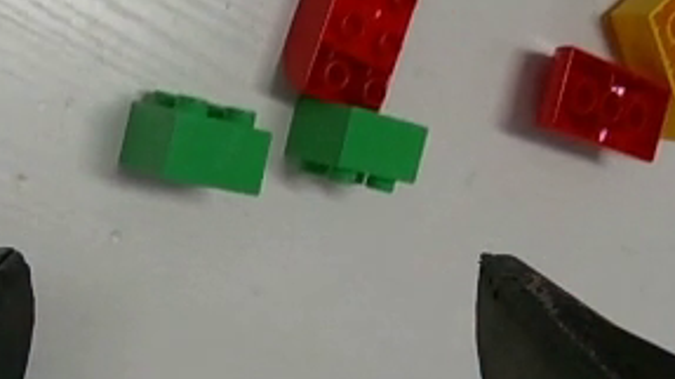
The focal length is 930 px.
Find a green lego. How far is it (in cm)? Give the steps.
Position in the image: (194, 142)
Edges: (125, 128), (266, 157)
Span in the image = √((266 - 125)² + (157 - 128)²) = 144 px
Physical span ≈ 4.3 cm
Distance = focal length · physical span / span in the image = 930 · 4.3 / 144 = 27.8 cm
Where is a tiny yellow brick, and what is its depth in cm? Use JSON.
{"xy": [659, 24], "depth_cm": 37.1}
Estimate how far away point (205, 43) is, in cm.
28.6
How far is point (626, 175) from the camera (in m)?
0.402
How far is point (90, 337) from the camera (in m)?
0.280
